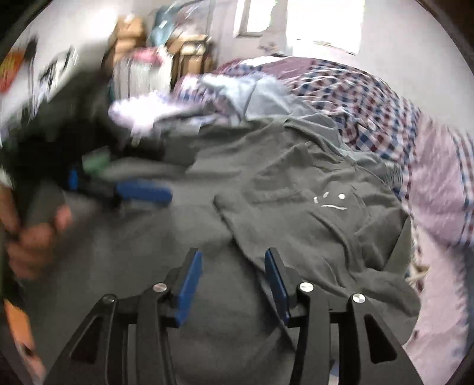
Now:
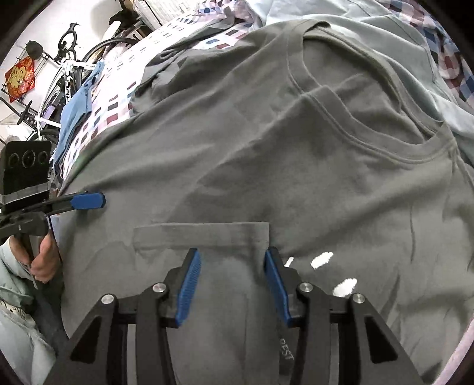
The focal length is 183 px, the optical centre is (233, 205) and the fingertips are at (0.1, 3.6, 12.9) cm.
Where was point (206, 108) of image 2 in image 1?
[230, 153]
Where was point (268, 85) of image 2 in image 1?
[271, 144]
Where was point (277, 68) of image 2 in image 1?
[274, 138]
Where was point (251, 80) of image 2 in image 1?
[259, 142]
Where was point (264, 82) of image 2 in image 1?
[268, 143]
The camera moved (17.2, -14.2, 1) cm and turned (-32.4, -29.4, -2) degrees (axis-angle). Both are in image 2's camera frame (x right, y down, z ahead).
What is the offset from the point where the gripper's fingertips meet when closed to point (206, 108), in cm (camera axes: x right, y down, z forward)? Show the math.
Same point in image 1: (230, 153)
Lens distortion: large, but it mostly cancels out here
With the camera's turn undone = (230, 153) rotated by (32.4, 29.4, 2) degrees = (368, -30)
Shift in x = 368 - 206 = 162 px
Pixels from centre = 368 - 233 = 135 px
Depth = (focal length * move right - pixels from centre * move ahead) / shift = (183 * 17.2 - 135 * 1) / 162 = (3147.6 - 135) / 162 = 3012.6 / 162 = 18.6 cm
Right of the camera: about -3.2 cm
Down from the camera: about -11.1 cm
From the fingertips = (right, down, depth) - fingertips = (-3.2, -11.1, 18.6) - (0.1, 3.6, 12.9) = (-3.3, -14.7, 5.7) cm
Between the fingers? no
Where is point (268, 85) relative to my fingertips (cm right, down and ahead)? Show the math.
Same point in image 1: (271, 144)
Lens distortion: large, but it mostly cancels out here
With the camera's turn undone = (271, 144) rotated by (32.4, 29.4, 2) degrees = (483, -97)
Shift in x = 483 - 268 = 215 px
Pixels from centre = 483 - 233 = 250 px
Depth = (focal length * move right - pixels from centre * move ahead) / shift = (183 * 17.2 - 250 * 1) / 215 = (3147.6 - 250) / 215 = 2897.6 / 215 = 13.5 cm
Right of the camera: about 3.1 cm
Down from the camera: about -10.7 cm
From the fingertips = (right, down, depth) - fingertips = (3.1, -10.7, 13.5) - (0.1, 3.6, 12.9) = (3.0, -14.3, 0.6) cm
Between the fingers? no
